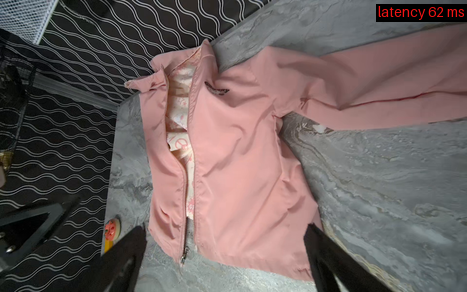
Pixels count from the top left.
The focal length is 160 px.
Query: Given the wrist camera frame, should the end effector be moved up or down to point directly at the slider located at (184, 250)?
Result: Down, as the camera sees it.
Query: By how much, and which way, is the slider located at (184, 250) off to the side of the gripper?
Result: 10 cm left.
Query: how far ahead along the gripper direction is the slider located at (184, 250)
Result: 19 cm from the fingertips.
